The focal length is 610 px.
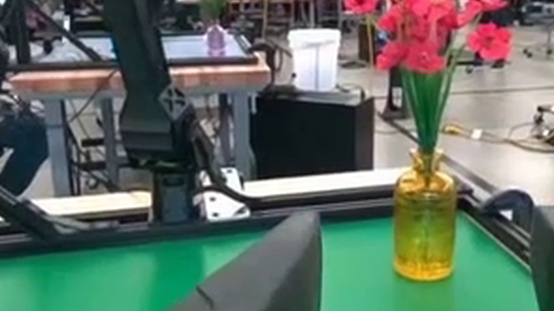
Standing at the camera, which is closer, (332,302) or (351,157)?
(332,302)

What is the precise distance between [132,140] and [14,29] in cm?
25.8

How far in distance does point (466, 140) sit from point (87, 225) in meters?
3.624

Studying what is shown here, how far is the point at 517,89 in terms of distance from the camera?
17.217 feet

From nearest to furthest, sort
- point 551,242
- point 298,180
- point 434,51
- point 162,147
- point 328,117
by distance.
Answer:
point 551,242
point 434,51
point 162,147
point 298,180
point 328,117

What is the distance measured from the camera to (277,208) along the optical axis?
2.622 ft

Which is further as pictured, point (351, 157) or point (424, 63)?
point (351, 157)

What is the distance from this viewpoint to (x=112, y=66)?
6.727 ft

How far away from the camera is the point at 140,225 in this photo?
752mm

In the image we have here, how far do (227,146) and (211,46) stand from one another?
1.242 ft

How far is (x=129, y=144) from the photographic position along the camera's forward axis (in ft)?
2.342

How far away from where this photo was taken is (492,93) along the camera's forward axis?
522.0cm

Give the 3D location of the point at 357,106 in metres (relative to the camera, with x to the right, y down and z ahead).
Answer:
(0.364, -0.220, 2.705)

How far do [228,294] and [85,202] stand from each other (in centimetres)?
82.3

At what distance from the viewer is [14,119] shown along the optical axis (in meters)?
2.154

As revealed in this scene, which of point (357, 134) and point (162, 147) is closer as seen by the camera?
point (162, 147)

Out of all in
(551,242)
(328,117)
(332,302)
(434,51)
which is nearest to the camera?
(551,242)

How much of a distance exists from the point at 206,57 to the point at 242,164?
42.0 cm

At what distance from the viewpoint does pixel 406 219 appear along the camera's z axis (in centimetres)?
60.7

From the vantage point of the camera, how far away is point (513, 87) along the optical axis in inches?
209.13

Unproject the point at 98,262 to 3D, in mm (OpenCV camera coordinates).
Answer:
(-190, 116, 700)

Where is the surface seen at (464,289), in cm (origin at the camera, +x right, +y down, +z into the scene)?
(18.7, 13.3, 59.3)

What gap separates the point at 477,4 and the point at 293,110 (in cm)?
229.8
